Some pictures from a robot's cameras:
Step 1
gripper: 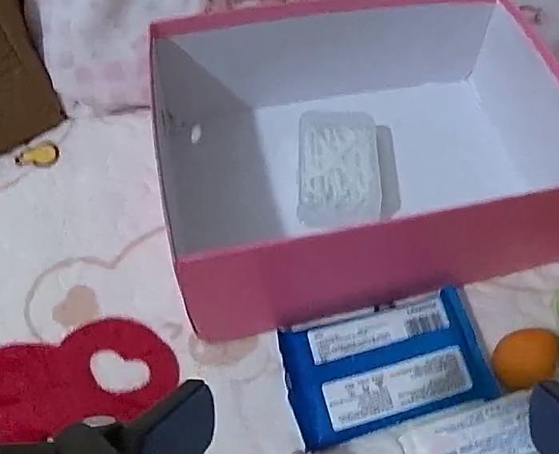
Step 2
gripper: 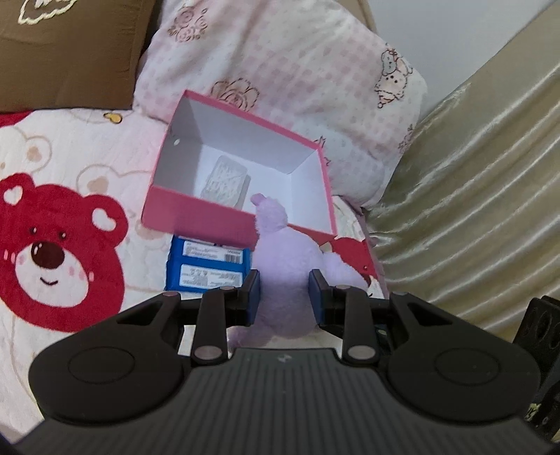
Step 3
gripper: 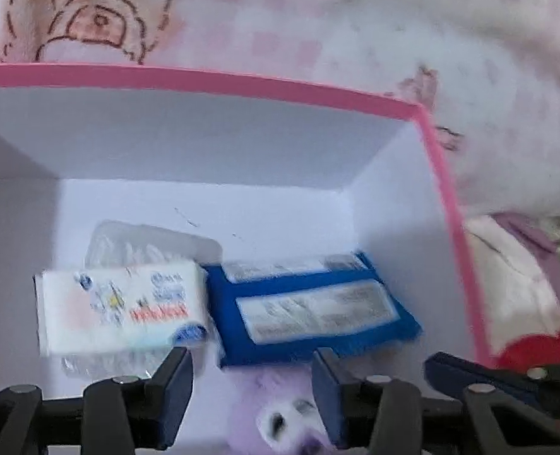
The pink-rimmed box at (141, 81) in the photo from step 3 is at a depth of twenty-one centimetres.
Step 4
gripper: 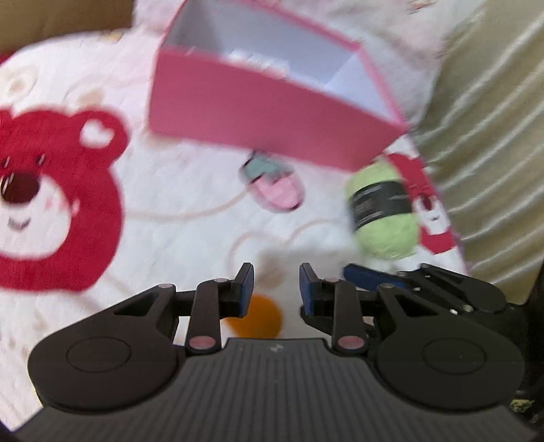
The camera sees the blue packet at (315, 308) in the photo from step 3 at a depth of twenty-six centimetres.
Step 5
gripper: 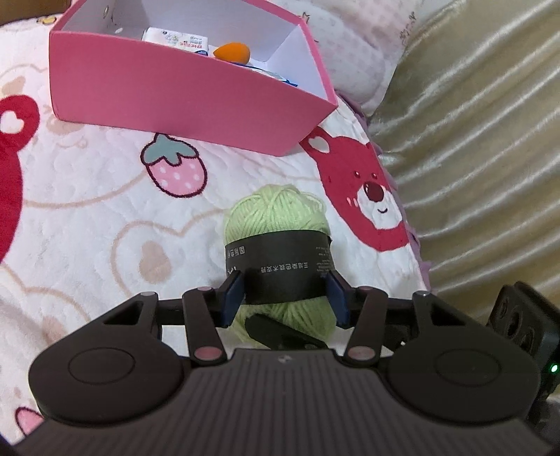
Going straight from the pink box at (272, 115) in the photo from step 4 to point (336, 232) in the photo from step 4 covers fourteen centimetres.
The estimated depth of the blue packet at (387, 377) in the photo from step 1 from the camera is thirty-five centimetres.
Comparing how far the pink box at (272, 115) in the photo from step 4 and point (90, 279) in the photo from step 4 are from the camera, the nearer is point (90, 279) in the photo from step 4.
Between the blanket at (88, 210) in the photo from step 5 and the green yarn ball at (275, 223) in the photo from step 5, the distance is sixteen centimetres.
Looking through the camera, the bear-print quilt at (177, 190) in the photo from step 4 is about twenty-three centimetres away.
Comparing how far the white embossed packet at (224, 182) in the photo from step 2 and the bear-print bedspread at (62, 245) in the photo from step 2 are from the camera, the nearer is the bear-print bedspread.
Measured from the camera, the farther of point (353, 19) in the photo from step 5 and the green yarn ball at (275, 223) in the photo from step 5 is point (353, 19) in the photo from step 5.
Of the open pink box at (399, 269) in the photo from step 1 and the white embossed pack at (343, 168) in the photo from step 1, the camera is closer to the open pink box.
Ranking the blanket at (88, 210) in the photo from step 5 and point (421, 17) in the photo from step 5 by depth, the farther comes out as point (421, 17) in the photo from step 5.
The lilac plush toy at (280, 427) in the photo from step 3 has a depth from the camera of twenty-three centimetres.
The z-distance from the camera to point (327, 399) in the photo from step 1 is thirty-five centimetres.
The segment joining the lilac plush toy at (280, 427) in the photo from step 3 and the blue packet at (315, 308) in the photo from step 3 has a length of seven centimetres.
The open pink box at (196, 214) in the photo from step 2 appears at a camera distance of thirty-two centimetres.
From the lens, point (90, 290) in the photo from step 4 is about fifteen centimetres away.
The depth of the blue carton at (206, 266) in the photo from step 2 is thirty-five centimetres.
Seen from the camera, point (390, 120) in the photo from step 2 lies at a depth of fifty-three centimetres.
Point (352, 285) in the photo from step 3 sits twenty-seven centimetres from the camera.
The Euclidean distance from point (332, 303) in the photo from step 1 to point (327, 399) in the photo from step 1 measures six centimetres.
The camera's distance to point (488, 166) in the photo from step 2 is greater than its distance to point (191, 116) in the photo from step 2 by twenty-three centimetres.
